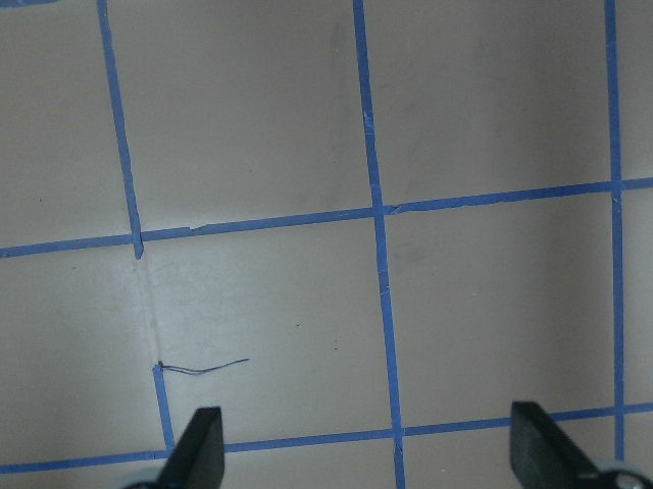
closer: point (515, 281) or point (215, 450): point (215, 450)
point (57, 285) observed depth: 0.491 m
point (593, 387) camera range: 0.504 m
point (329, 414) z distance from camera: 0.510 m
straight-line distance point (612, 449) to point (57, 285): 0.618 m
